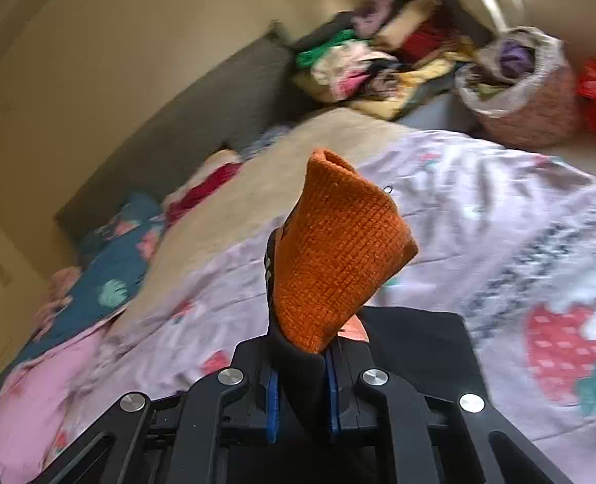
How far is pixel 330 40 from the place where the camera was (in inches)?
53.66

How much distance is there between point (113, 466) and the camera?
42 mm

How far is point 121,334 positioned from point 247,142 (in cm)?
144.7

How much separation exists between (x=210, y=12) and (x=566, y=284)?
2.359 meters

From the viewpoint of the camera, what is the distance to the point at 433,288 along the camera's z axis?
1.029 ft

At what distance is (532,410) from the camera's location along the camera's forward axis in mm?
160

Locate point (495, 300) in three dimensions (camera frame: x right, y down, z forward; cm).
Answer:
(18.5, 5.6, 25.1)

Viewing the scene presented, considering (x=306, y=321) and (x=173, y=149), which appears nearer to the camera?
(x=306, y=321)

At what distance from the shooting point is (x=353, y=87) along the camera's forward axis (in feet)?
4.484

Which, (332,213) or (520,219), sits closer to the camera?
(332,213)

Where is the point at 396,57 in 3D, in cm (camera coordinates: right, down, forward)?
(47.7, -89.8, 130.5)

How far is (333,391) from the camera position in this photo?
7.2 centimetres

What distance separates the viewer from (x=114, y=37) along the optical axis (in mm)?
1643

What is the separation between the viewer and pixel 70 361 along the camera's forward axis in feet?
2.579

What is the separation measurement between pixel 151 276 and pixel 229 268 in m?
0.626

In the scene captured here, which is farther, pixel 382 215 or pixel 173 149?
pixel 173 149

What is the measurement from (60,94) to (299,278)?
8.851 feet

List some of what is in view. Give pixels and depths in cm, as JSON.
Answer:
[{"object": "pink basket", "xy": [521, 98], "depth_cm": 89.8}]
